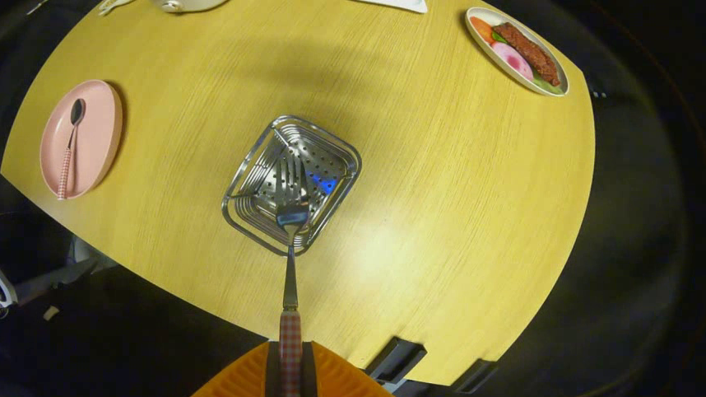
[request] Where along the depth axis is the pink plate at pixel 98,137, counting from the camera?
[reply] About 25.7 centimetres.
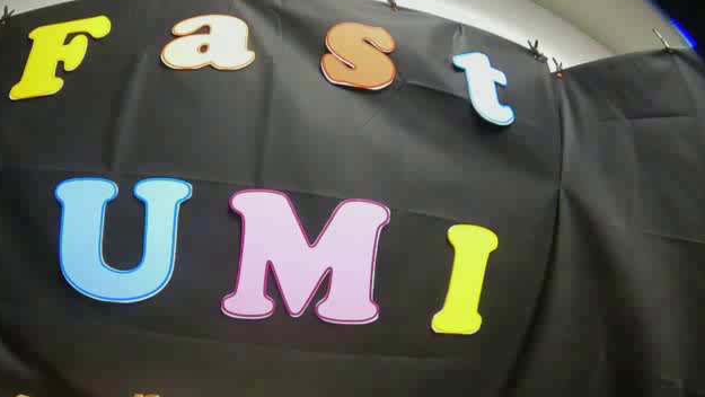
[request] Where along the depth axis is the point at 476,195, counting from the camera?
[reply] About 93.8 centimetres.
